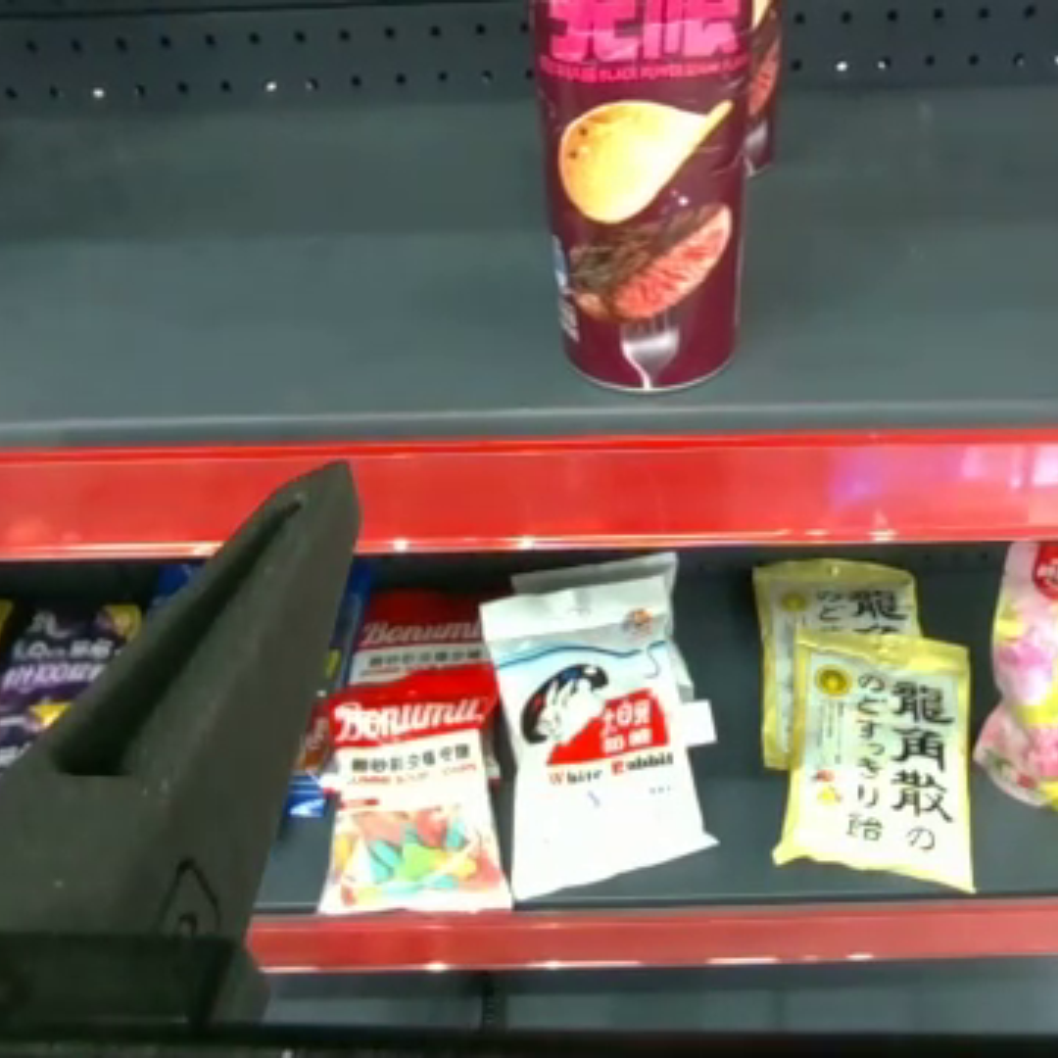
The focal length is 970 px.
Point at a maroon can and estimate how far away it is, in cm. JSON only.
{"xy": [642, 60], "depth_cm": 26.3}
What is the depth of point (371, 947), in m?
0.65
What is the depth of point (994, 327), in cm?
36.8
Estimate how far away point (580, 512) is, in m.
0.34
